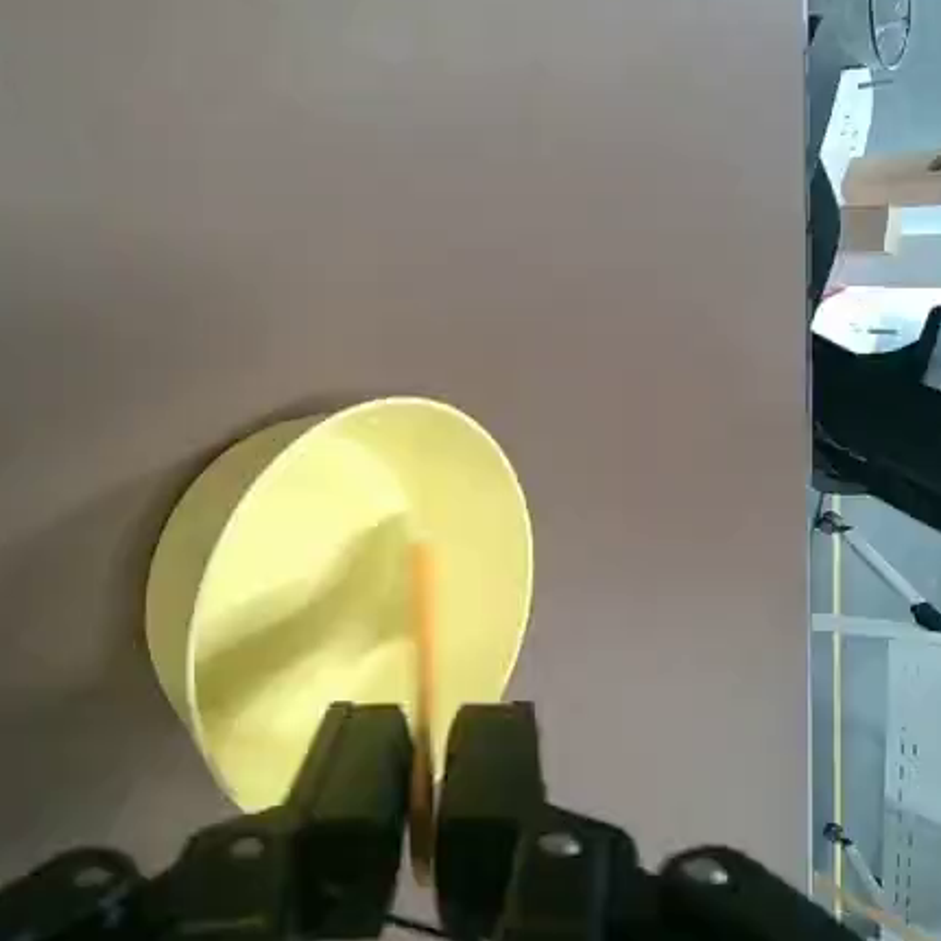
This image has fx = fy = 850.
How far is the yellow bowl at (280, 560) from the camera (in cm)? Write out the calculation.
Real size ≈ 11.4 cm
Edges: (149, 648), (531, 547)
Size in pixels = √((531 − 149)² + (648 − 547)²) = 395 px
Depth = focal length × real size / size in pixels = 850 × 11.4 / 395 = 24.5 cm
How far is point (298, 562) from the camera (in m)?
0.256
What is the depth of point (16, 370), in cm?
19.1
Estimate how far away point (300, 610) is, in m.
0.259
